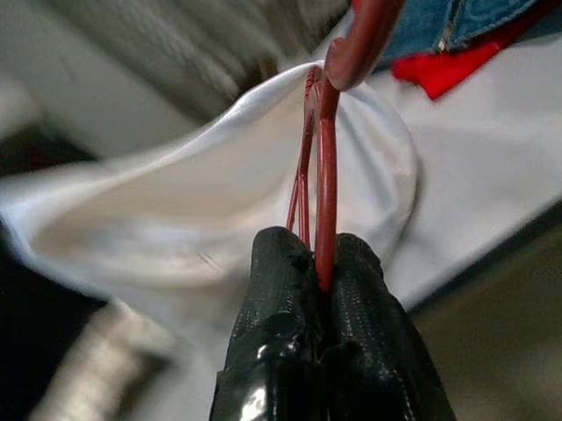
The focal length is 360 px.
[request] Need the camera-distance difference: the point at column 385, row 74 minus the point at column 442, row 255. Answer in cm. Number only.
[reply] 17.3
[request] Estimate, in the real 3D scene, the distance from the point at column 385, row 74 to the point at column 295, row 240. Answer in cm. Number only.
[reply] 32.7
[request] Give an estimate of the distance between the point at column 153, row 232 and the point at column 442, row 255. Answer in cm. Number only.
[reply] 18.3
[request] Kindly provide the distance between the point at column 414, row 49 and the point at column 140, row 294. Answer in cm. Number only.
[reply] 30.5
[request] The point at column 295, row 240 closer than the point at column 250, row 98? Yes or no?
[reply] Yes.
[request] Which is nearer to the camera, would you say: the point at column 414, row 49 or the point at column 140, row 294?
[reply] point at column 140, row 294
